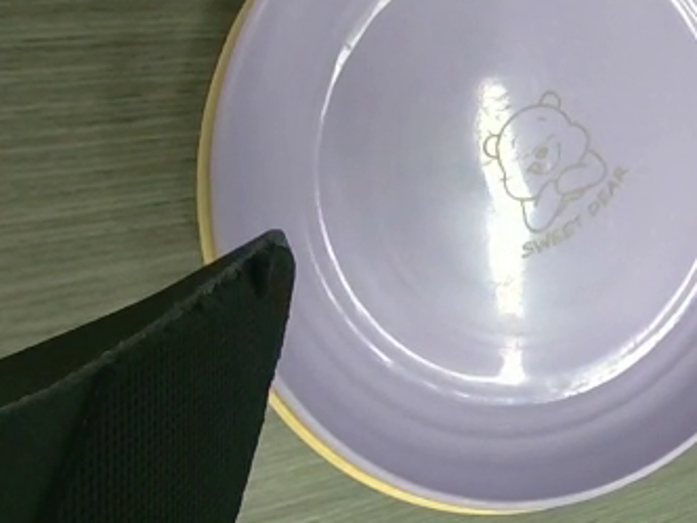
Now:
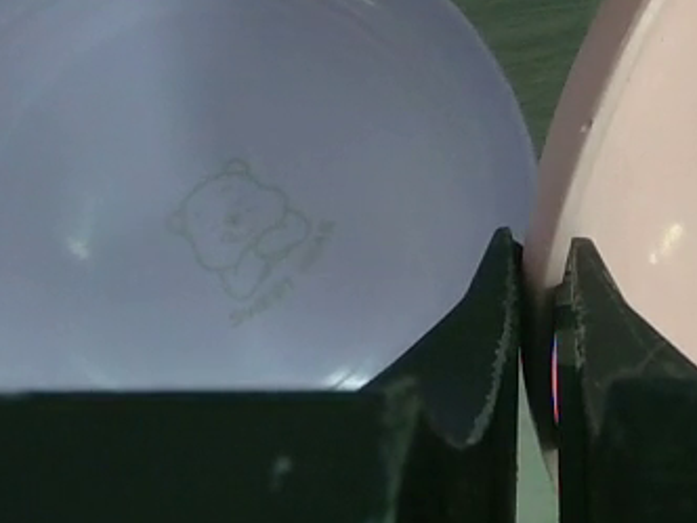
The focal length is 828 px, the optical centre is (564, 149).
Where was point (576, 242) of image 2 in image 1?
moved
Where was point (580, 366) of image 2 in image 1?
on the gripper
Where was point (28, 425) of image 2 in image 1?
on the gripper
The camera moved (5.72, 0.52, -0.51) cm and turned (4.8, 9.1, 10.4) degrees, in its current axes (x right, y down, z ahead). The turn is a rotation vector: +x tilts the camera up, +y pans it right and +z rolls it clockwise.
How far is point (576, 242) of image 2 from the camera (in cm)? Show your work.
Match in image 1: it moved, so can't triangulate
Depth ≈ 13.3 cm
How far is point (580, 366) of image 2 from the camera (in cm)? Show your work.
Match in image 1: it moves with the camera, so can't triangulate
Depth ≈ 8.7 cm
